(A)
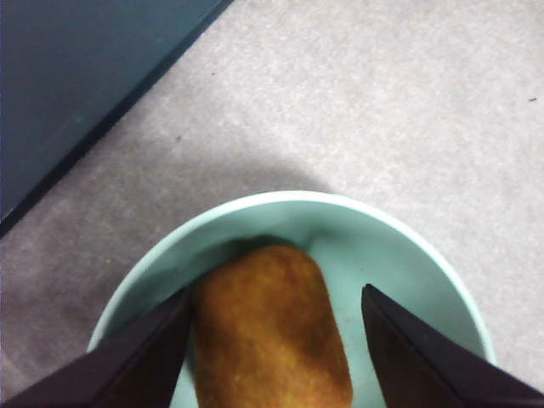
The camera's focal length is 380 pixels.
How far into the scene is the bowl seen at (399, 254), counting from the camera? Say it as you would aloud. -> one hundred thirty millimetres
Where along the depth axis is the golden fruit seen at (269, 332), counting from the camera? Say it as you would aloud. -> one hundred sixteen millimetres
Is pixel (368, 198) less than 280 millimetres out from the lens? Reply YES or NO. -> YES
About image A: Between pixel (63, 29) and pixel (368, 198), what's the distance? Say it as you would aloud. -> one hundred fifty-seven millimetres
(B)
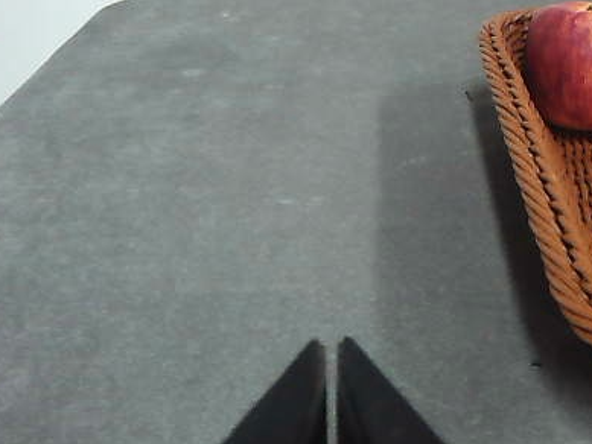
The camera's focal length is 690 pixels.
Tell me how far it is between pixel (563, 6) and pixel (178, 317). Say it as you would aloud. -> two hundred fifty-nine millimetres
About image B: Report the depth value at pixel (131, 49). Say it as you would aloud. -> six hundred six millimetres
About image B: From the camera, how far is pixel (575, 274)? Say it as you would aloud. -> two hundred sixteen millimetres
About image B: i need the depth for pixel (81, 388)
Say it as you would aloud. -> two hundred eighty-three millimetres
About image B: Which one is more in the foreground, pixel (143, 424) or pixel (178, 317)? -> pixel (143, 424)
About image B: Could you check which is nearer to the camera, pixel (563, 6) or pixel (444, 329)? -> pixel (444, 329)
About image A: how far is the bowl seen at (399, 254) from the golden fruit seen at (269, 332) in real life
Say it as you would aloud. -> fifty-one millimetres
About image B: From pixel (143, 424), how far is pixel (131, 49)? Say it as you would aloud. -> four hundred eighteen millimetres
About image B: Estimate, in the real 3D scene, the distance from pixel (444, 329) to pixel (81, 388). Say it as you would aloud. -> one hundred forty-nine millimetres
